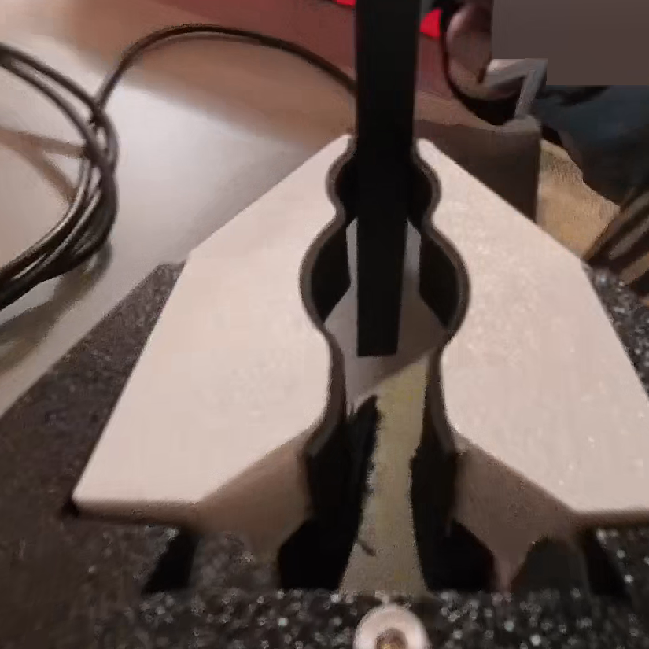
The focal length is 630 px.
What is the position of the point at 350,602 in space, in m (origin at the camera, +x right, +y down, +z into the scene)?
(0.003, 0.022, 0.058)

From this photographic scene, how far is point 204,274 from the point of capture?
96 mm

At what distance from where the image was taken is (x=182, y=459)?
7.3cm

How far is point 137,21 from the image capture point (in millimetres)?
306

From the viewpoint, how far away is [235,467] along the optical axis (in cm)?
7.2

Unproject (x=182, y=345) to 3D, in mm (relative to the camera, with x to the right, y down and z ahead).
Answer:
(-18, 2, 86)

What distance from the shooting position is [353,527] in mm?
191

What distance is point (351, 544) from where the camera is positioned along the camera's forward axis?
188 mm

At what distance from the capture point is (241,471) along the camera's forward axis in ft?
0.235

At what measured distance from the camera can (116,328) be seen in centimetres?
8.8
